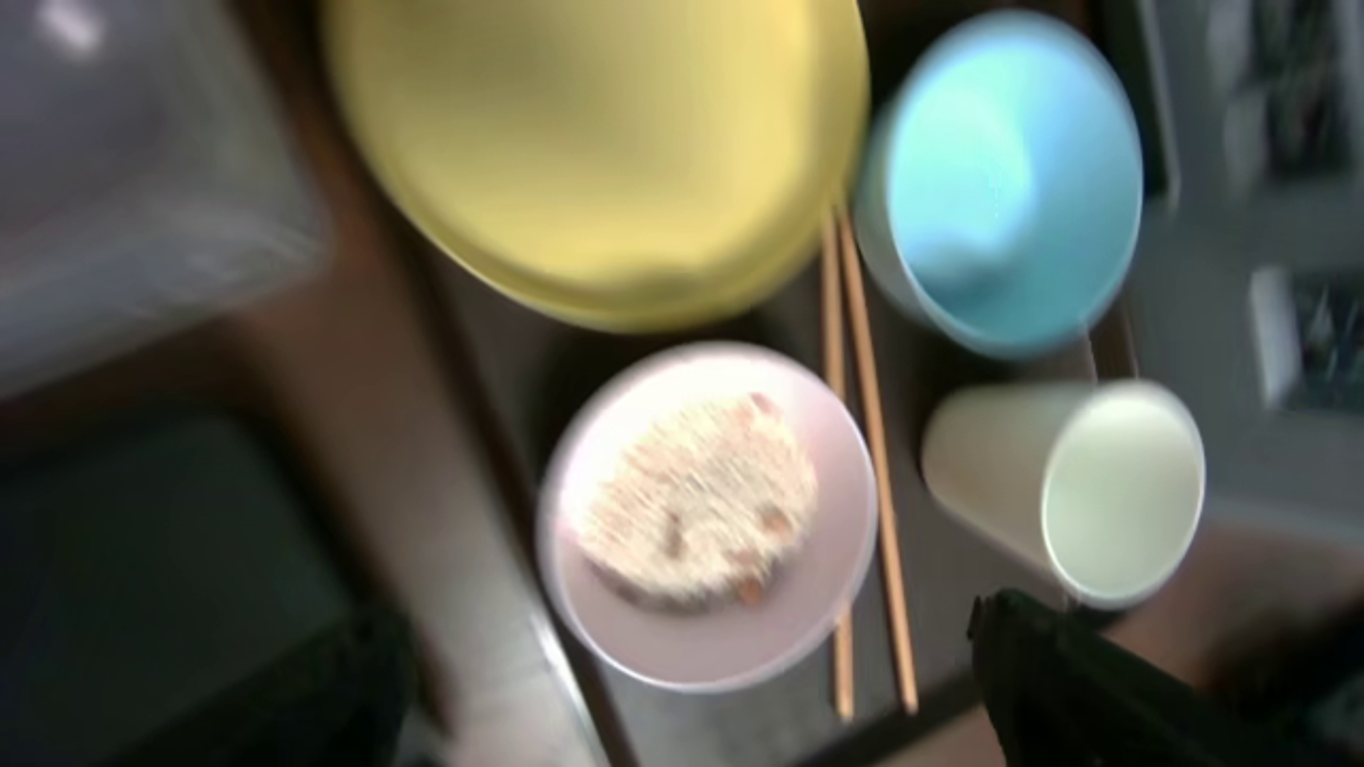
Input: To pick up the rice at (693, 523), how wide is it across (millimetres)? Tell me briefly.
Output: Probably around 80 mm.
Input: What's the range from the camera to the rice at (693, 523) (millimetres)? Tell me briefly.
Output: Looks like 281 mm.
